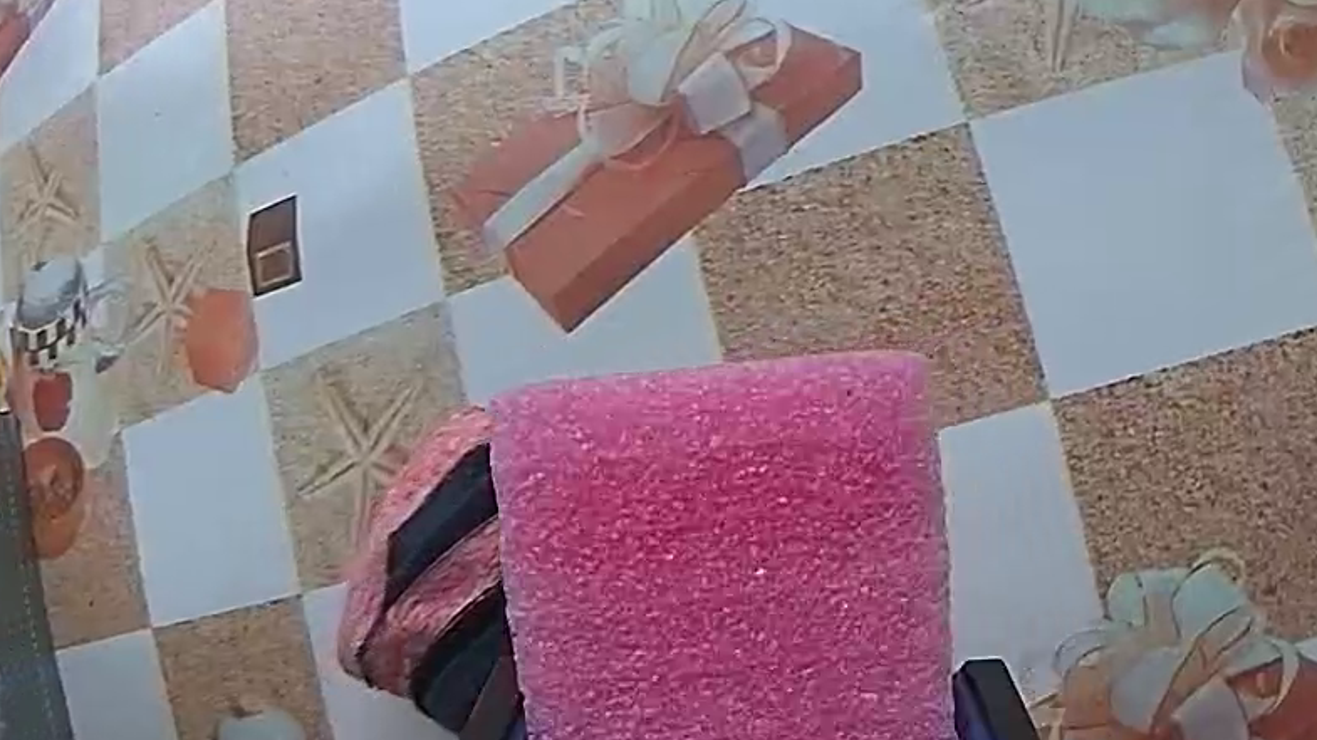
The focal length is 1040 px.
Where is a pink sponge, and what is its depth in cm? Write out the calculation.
Pixel: (725, 547)
Opposite edges: (526, 695), (946, 651)
Size in the image = √((946 - 526)² + (695 - 651)²) = 422 px
Actual size ≈ 4.5 cm
Distance from the camera = focal length × actual size / size in the image = 1040 × 4.5 / 422 = 11.1 cm
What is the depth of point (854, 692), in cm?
10.6
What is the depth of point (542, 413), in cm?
11.0
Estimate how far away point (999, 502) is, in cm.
21.0
